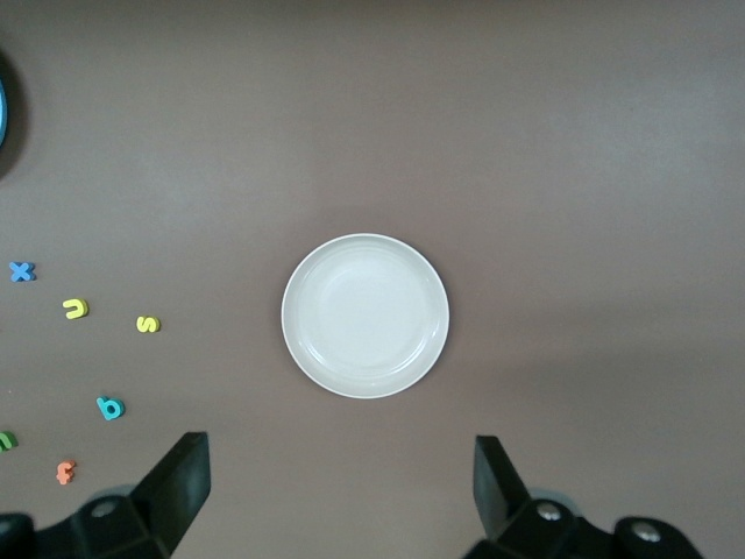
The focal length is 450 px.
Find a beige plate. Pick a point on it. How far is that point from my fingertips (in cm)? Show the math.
Where the fingertips would meet: pixel (345, 445), depth ≈ 16.4 cm
Beige plate: pixel (366, 316), depth ≈ 55.2 cm
Ahead = object depth - fingertip depth = 55.2 - 16.4 = 38.8 cm
Right of the fingertips ≈ -0.1 cm
Down from the fingertips ≈ -1.7 cm
Straight-line distance = sqrt(ahead^2 + right^2 + down^2) = sqrt(38.8^2 + (-0.1)^2 + (-1.7)^2) = 38.8 cm
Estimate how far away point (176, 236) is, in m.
0.553
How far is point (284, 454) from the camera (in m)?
0.581
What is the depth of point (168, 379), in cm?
57.6
